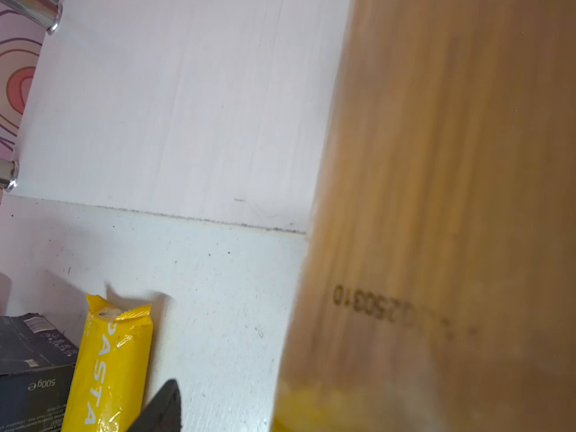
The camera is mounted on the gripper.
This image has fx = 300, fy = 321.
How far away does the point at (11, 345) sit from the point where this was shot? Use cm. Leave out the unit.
24.7
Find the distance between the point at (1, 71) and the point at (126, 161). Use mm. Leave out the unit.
573
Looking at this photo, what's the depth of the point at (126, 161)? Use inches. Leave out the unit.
6.9
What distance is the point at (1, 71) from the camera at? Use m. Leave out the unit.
0.505
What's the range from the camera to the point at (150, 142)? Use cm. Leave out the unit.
16.7
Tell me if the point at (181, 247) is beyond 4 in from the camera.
Yes
